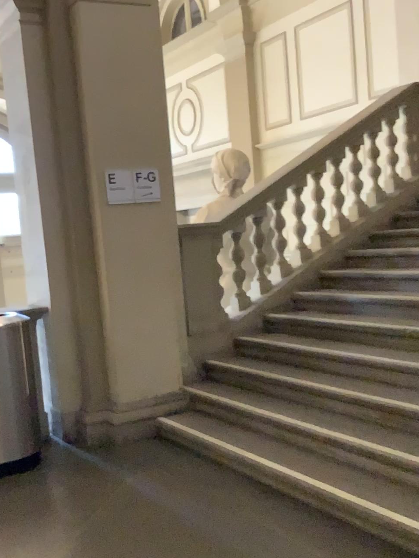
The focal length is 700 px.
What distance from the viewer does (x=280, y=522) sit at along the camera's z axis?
11.2 feet

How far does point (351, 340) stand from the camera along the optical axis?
4902 mm

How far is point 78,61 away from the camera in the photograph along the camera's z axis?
501cm

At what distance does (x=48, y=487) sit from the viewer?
13.6 feet

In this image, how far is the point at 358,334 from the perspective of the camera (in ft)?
16.3

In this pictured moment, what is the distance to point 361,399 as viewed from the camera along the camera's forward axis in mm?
4155

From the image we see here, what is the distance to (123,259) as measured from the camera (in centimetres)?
494

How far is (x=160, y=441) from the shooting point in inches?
195

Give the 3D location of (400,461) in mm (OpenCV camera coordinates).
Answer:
(935, 894, 3449)

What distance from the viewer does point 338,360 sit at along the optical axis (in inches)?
185

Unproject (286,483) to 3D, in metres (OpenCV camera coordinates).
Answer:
(0.41, 1.09, 3.69)

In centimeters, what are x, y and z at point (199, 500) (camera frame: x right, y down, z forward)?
(-6, 121, 377)
